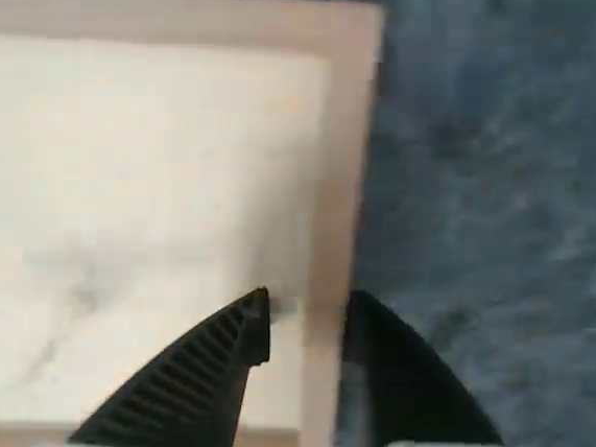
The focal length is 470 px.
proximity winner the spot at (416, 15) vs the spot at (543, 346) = spot at (416, 15)
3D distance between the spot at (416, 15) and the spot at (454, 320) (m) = 0.081
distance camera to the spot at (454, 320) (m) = 0.132
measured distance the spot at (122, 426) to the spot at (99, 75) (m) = 0.078
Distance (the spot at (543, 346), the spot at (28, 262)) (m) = 0.144
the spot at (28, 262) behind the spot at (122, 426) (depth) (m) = 0.048
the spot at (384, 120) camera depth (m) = 0.118
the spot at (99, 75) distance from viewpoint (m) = 0.112
